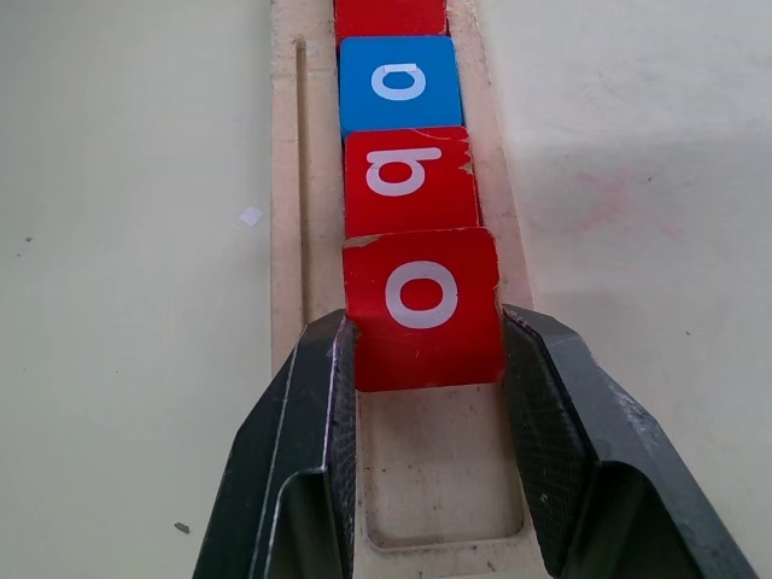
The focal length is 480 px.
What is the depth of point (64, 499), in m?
0.10
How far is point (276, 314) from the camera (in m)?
0.11
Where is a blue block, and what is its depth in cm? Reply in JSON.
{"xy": [398, 79], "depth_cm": 12.3}
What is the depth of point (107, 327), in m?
0.11
